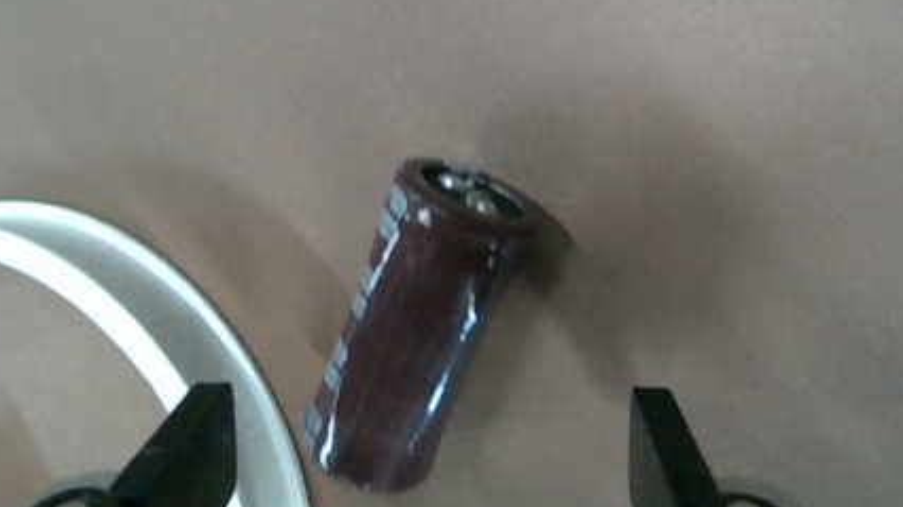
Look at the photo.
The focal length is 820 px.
The left/right displacement of the white curved strip @ (200,336) relative to the tool tip is 5.6 cm left.
Along its own axes, the gripper should go toward the dark brown electrolytic capacitor @ (422,325) by 0.1 cm left and 2.7 cm up.
The fingertips would draw even with the white curved strip @ (200,336) after a forward move of 2.9 cm.
